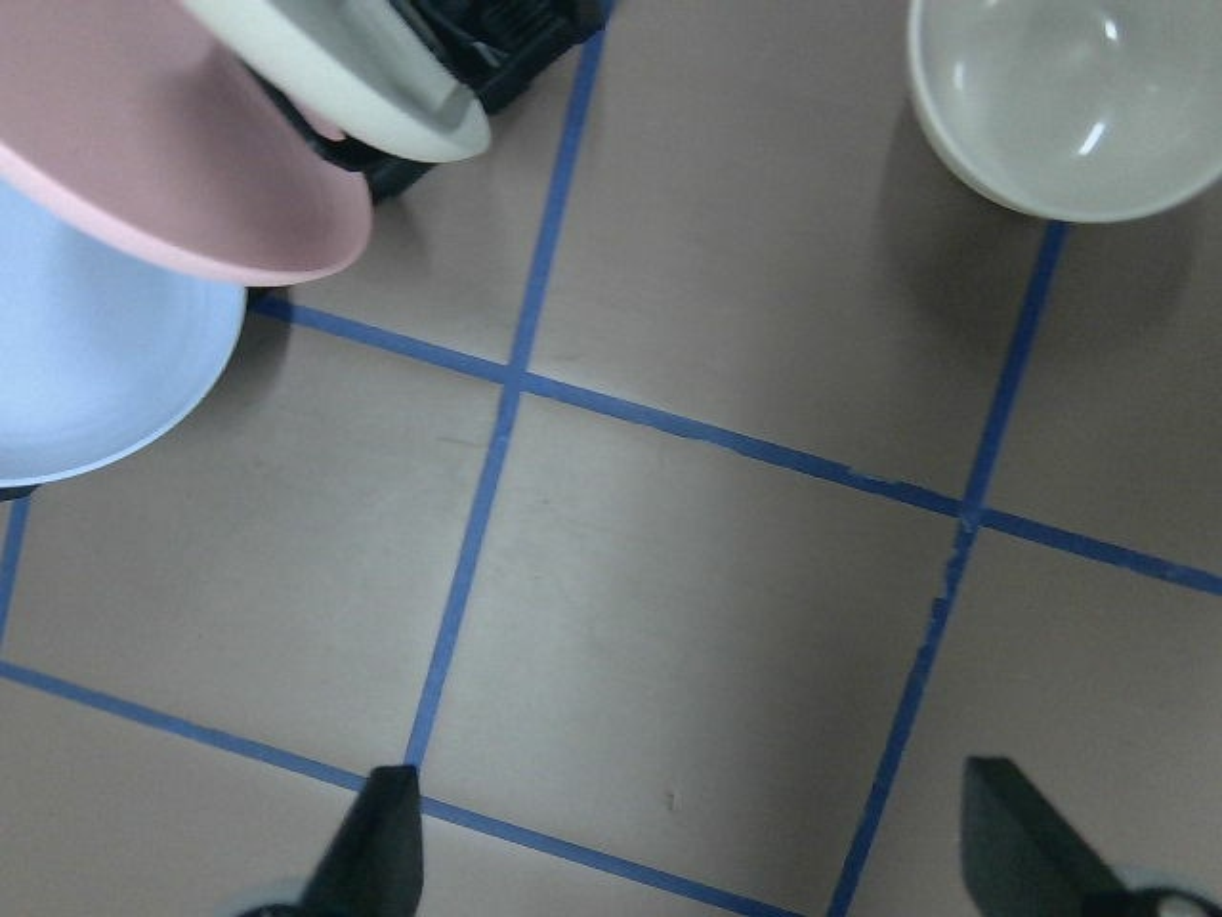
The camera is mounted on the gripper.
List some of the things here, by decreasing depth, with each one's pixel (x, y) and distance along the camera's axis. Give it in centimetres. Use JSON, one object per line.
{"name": "white bowl", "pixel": [104, 350], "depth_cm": 43.1}
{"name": "white bowl", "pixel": [1062, 109], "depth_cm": 41.5}
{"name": "pink plate", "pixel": [128, 121], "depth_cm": 32.3}
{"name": "white plate", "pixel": [289, 44], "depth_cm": 26.3}

